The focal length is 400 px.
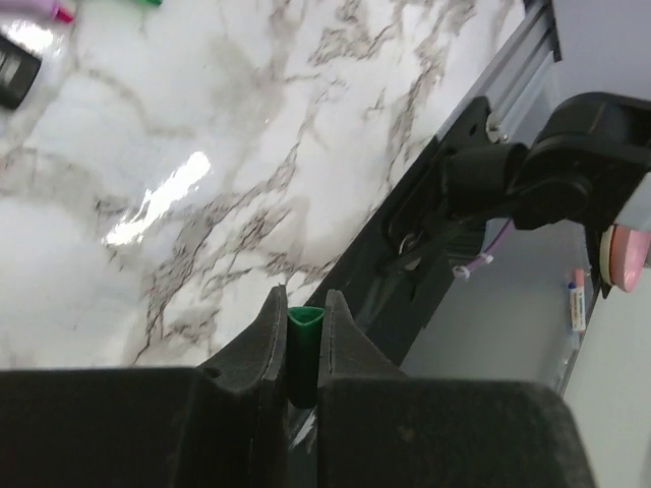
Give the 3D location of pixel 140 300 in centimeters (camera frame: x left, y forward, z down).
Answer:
(9.0, 19.0, 2.5)

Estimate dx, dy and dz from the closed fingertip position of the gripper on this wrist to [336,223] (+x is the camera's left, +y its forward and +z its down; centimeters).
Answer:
(-1.2, 12.6, -3.6)

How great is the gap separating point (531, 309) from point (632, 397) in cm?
42.2

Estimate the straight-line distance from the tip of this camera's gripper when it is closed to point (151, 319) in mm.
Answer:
93

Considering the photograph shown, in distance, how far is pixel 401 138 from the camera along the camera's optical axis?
31.6 centimetres

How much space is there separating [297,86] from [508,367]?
1.456ft

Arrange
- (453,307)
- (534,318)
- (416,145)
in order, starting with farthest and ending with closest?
(534,318) > (453,307) > (416,145)

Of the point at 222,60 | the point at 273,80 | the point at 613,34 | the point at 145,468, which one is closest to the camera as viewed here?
the point at 145,468

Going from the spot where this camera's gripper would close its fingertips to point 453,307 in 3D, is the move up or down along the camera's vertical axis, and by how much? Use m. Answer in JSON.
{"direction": "down", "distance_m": 0.040}

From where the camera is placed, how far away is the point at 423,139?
0.337 metres

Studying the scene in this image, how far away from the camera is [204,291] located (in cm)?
21.2

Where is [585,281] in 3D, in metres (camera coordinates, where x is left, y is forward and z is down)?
(-0.460, 0.706, 0.058)

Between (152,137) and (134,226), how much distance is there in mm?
42

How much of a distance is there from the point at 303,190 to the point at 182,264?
90 mm

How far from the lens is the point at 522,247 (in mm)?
504

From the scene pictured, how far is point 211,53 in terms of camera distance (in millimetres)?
202

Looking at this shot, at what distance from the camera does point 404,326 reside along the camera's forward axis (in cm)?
34.1

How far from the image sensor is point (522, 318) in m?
0.526

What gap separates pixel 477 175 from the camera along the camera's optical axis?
12.49 inches

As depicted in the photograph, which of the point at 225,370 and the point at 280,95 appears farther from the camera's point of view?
the point at 280,95

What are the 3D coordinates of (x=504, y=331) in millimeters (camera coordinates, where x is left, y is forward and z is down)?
(-217, 490, 103)

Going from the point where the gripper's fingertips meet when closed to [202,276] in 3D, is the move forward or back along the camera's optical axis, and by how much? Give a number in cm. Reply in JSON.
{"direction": "forward", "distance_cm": 6.2}

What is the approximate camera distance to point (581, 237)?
26.88 inches

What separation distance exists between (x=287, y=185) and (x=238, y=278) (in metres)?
0.063

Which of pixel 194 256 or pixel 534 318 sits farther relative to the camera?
pixel 534 318

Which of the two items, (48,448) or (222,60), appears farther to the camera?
(222,60)

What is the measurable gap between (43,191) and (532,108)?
51.6 centimetres
